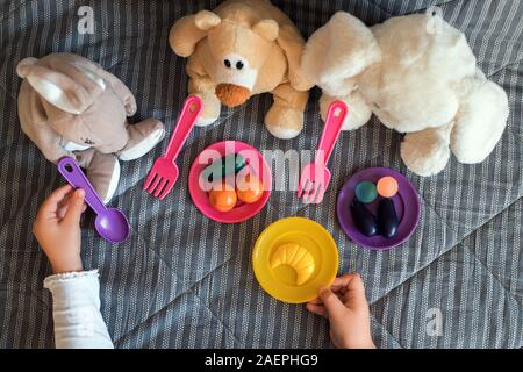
With the gripper opened to 60 mm, will the pink plastic plate located at (x=239, y=207) fit between the fingers? Write 1 for yes and 0 for no. 0
How long is the pink toy fork located at (x=174, y=147) physically? 139 mm
Sanity check: how long is the purple toy spoon located at (x=105, y=215) really? 131 mm
The teddy bear located at (x=409, y=86) — real length? 248 mm
